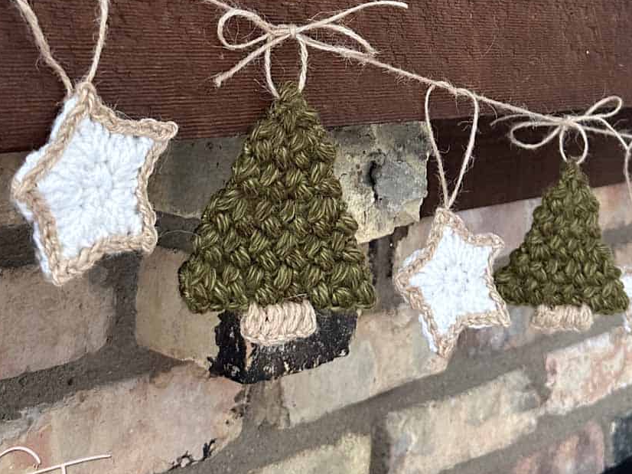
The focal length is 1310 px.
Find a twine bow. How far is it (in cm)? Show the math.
Location: (299, 37)
Opposite edges: (226, 47), (407, 5)
Apparent size = sqrt((407 - 226)**2 + (47 - 5)**2) = 186 px
True size ~ 9.1 cm
Distance from the camera = focal length * true size / apparent size = 1310 * 9.1 / 186 = 64.1 cm
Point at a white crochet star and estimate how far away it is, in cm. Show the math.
Location: (89, 187)
Opposite edges: (57, 284), (115, 113)
Apparent size = sqrt((115 - 57)**2 + (284 - 113)**2) = 181 px
True size ~ 8.0 cm
Distance from the camera = focal length * true size / apparent size = 1310 * 8.0 / 181 = 57.9 cm
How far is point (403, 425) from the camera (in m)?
0.950
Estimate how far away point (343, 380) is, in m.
0.901
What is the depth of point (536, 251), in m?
0.801
